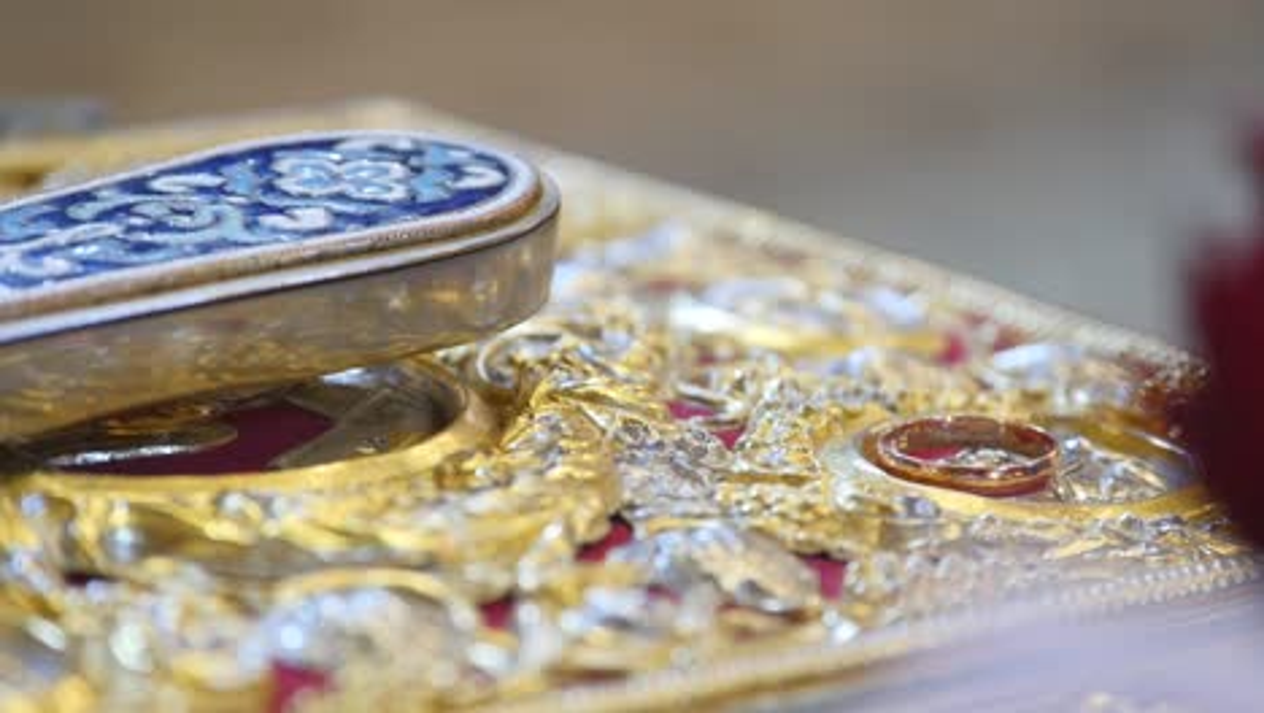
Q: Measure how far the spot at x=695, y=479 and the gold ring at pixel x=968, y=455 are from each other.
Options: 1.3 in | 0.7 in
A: 1.3 in
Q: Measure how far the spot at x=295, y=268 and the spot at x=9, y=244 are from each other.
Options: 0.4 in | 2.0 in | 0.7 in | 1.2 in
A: 1.2 in
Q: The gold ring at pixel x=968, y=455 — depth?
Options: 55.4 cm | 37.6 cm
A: 37.6 cm
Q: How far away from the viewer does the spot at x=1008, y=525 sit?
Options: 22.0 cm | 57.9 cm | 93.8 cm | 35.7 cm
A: 35.7 cm
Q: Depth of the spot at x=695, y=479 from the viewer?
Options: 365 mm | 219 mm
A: 365 mm
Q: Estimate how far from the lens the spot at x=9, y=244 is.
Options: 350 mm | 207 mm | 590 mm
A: 350 mm
